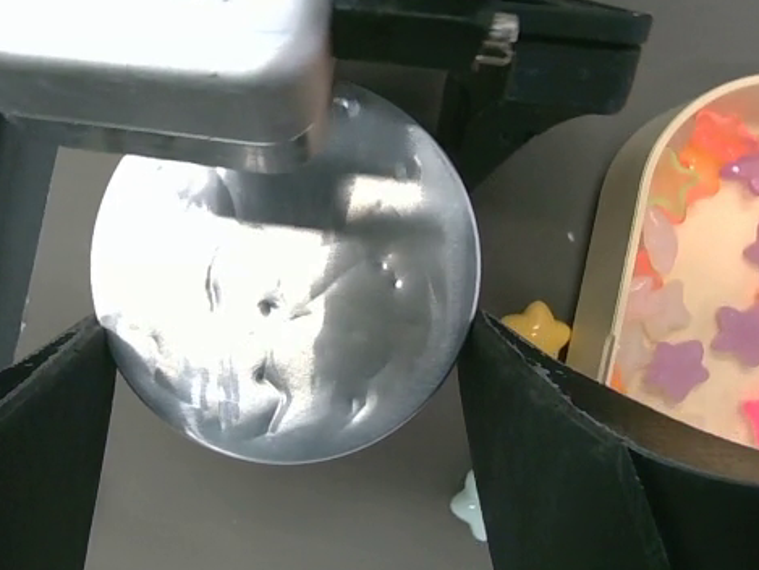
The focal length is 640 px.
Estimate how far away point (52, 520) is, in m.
0.106
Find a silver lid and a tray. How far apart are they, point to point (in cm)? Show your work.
Silver lid: pixel (308, 289), depth ≈ 13.1 cm
Tray: pixel (607, 295), depth ≈ 18.9 cm
Difference across the image ≈ 9.0 cm
Depth difference = 18.9 - 13.1 = 5.8 cm
Total distance = √(difference across the image² + depth difference²) = √(9.0² + 5.8²) = 10.7 cm
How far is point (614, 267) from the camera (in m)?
0.188
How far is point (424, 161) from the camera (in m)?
0.132
